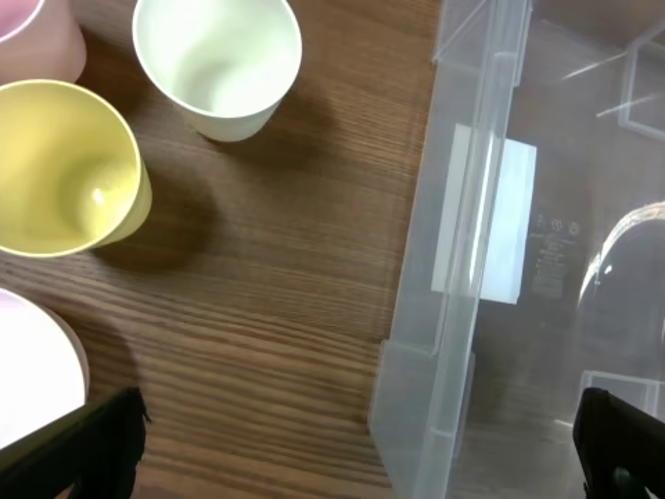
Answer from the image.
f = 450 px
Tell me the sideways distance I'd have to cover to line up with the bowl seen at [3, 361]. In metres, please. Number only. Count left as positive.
+0.204
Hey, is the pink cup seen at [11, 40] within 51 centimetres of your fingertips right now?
yes
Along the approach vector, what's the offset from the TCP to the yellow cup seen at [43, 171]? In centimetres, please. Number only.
16.8
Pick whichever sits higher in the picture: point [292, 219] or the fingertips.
point [292, 219]
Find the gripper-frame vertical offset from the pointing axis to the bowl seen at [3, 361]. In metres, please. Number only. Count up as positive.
-0.096
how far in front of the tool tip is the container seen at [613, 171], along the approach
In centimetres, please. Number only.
28.8
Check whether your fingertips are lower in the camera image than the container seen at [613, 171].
yes
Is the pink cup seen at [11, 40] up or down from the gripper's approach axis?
up
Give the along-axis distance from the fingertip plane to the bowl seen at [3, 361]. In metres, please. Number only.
0.129
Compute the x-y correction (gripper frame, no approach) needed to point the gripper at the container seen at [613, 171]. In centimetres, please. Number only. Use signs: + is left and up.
[-20.5, -3.1]
